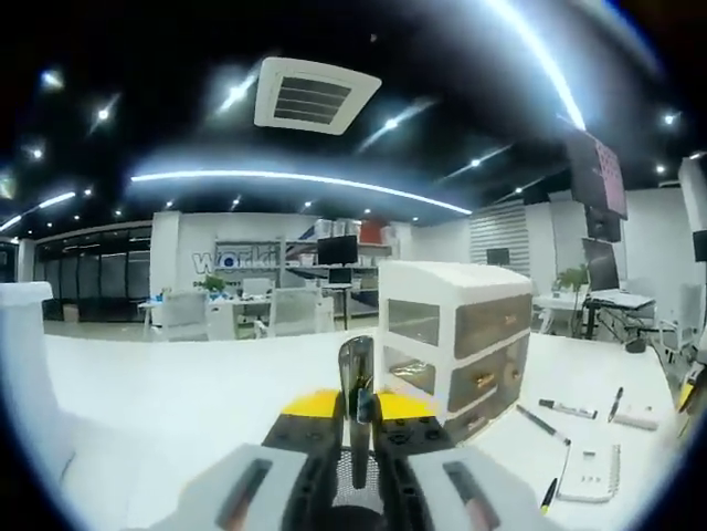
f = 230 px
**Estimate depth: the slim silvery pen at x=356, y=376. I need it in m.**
~0.10 m

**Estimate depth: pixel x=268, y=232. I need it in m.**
~4.94 m

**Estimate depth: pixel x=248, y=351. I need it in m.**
~0.70 m

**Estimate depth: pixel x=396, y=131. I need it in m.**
~2.45 m

